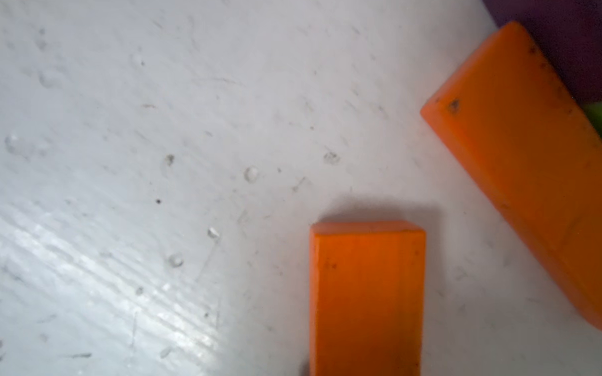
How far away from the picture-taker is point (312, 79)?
0.09 m

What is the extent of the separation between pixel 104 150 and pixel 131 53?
0.02m

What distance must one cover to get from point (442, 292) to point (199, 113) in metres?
0.08

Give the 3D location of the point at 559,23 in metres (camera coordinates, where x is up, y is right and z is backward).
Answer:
(0.036, 0.060, -0.071)

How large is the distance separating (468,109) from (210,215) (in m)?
0.07

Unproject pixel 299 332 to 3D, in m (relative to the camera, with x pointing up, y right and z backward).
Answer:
(-0.039, 0.000, -0.097)

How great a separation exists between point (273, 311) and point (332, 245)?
30mm

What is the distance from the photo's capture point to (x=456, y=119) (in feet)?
0.26

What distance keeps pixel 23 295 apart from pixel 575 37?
5.72 inches

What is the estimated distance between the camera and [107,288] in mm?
97

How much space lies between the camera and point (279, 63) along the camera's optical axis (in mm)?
91

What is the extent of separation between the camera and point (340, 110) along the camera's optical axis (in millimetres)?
92

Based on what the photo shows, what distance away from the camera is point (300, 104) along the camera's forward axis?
92mm

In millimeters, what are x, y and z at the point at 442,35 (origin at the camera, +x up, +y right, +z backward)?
(39, 40, -90)

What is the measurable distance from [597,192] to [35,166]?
143 millimetres

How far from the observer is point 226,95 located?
9.2cm

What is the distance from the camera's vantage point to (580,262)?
0.261ft

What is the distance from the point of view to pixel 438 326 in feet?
0.32
